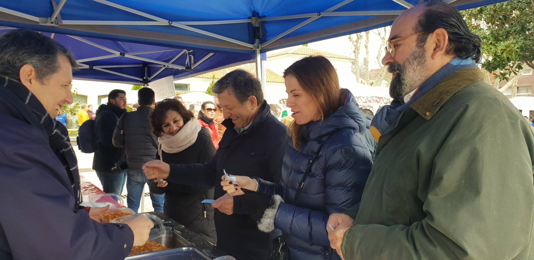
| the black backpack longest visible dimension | 0.44 metres |
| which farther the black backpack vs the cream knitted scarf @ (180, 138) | The black backpack |
